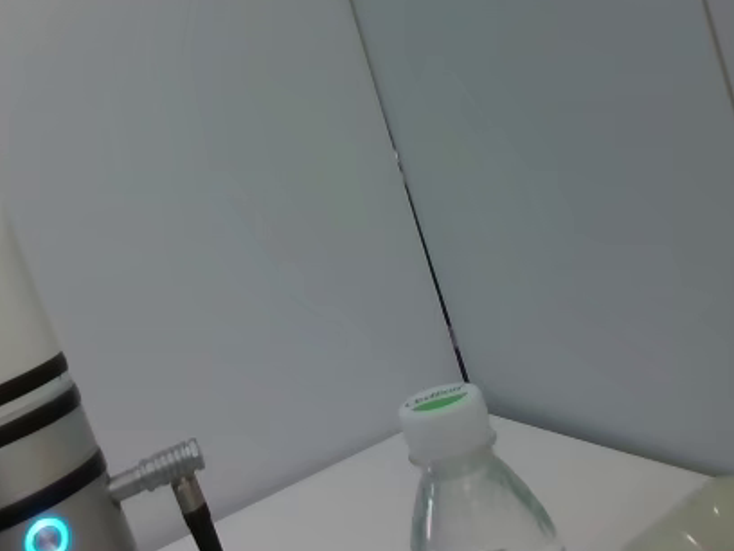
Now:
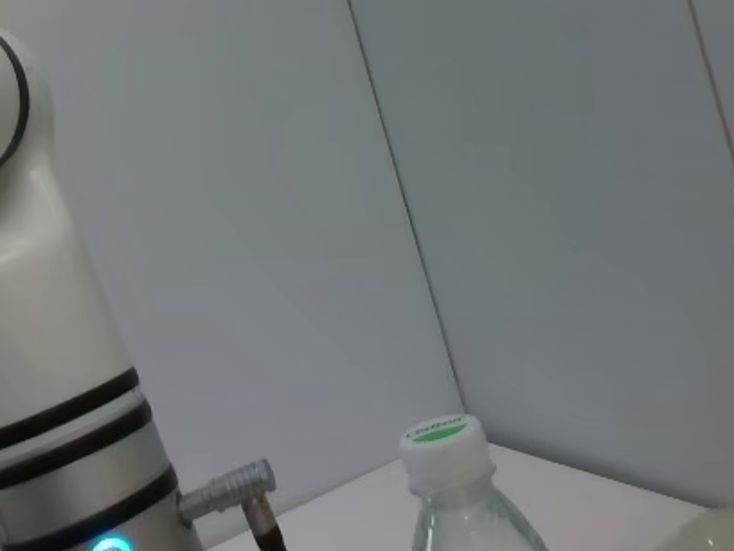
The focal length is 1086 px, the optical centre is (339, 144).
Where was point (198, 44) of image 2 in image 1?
[195, 20]
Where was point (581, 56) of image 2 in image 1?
[581, 24]
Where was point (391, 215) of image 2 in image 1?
[392, 190]
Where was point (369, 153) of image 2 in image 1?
[370, 129]
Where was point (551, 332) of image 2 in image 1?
[554, 304]
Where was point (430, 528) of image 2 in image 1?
[430, 498]
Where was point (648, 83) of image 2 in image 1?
[649, 50]
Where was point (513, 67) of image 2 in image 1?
[513, 37]
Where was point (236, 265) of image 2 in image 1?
[237, 243]
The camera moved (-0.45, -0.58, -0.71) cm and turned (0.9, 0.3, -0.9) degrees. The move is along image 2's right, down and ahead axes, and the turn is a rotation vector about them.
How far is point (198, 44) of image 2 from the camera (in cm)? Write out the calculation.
Same point in image 1: (195, 20)
Lens distortion: small
With the camera's turn undone = (195, 20) rotated by (-0.9, -0.3, 0.9) degrees = (191, 35)
Parallax in y = 35 - 44 = -9 px, too small to triangulate
Depth ≈ 86.6 cm
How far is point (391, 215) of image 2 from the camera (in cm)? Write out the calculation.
Same point in image 1: (392, 190)
Lens distortion: small
With the camera's turn undone = (392, 190) rotated by (-0.9, -0.3, 0.9) degrees = (385, 208)
Parallax in y = 208 - 215 = -7 px, too small to triangulate
Depth ≈ 92.4 cm
